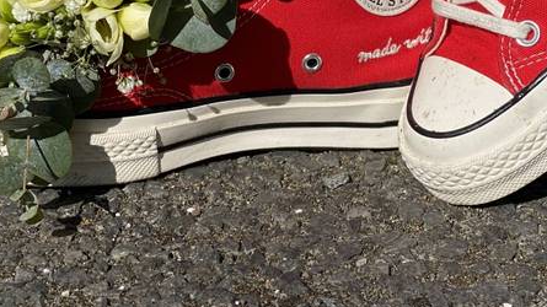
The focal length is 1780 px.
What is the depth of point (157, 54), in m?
0.821
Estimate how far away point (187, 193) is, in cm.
82.7
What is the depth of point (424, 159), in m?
0.799
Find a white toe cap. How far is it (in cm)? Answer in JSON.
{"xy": [452, 96], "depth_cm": 80.4}
